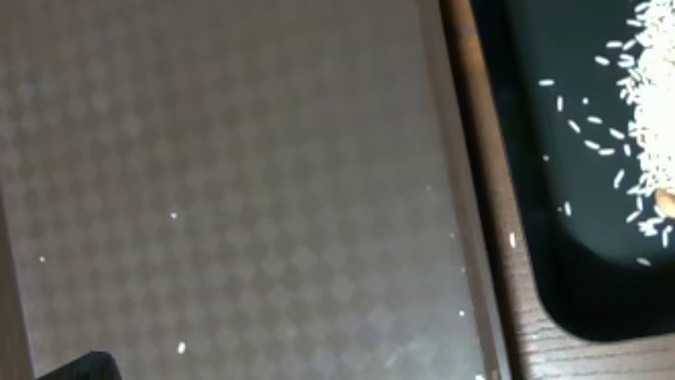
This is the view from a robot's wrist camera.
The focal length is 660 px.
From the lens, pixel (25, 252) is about 41.8 cm away.
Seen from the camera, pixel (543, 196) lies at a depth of 28.8 cm.
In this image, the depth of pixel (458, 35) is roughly 30.1 cm.
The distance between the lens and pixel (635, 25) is 26.7 cm.
